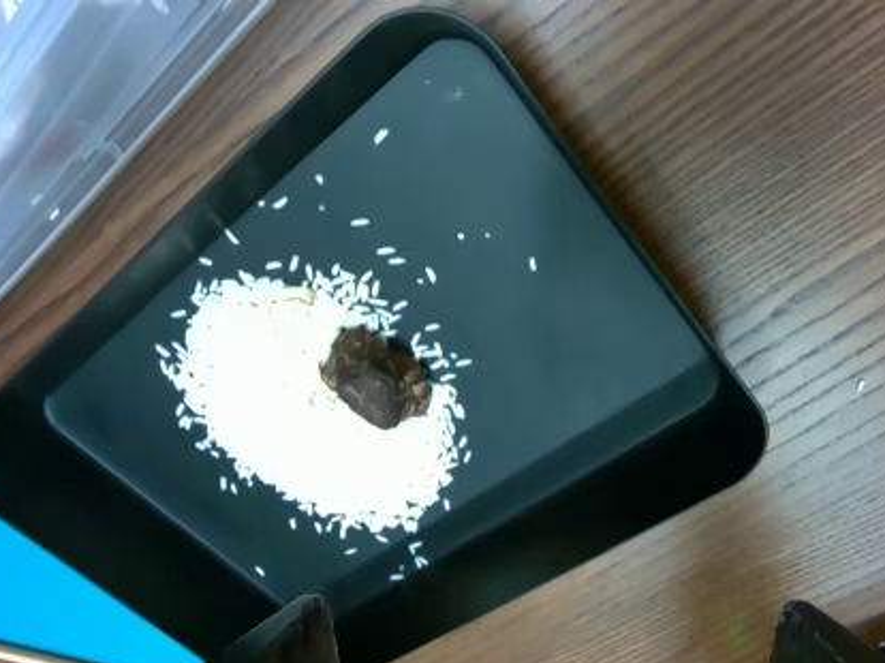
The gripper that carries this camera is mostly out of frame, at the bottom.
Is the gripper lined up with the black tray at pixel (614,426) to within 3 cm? Nope
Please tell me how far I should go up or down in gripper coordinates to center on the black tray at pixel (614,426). Down: 6.5 cm
